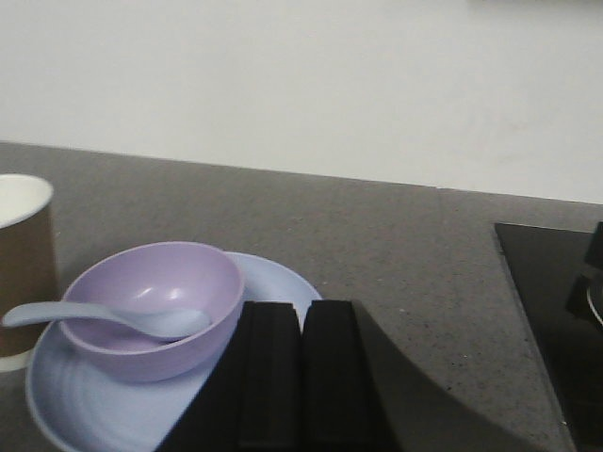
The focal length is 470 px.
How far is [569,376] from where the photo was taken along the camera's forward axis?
0.361m

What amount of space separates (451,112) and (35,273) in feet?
1.691

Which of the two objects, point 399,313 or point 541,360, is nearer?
point 541,360

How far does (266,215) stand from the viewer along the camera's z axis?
1.921 feet

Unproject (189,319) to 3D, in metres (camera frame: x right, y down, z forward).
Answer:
(-0.092, 0.090, 0.393)

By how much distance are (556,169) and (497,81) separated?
0.482 ft

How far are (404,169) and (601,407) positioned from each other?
1.304 ft

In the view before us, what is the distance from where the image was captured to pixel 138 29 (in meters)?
0.657

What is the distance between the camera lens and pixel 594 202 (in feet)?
2.104

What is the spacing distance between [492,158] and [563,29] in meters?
0.174

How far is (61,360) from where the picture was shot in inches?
13.66

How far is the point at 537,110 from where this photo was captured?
1.982 ft

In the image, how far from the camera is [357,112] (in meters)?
0.648

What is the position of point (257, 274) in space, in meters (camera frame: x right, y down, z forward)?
(-0.040, 0.058, 0.437)

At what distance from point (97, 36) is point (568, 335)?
684 millimetres

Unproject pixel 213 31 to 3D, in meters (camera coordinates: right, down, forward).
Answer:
(-0.117, -0.246, 0.638)

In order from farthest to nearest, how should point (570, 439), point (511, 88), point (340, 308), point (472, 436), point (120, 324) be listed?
point (511, 88) → point (120, 324) → point (570, 439) → point (340, 308) → point (472, 436)

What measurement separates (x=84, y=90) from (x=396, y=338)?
0.594 m

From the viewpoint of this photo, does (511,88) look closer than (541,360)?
No

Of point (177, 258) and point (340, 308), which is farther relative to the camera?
point (177, 258)

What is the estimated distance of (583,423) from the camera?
1.060 ft

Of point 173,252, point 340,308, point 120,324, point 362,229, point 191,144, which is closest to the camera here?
point 340,308

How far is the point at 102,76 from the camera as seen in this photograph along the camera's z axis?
699 millimetres
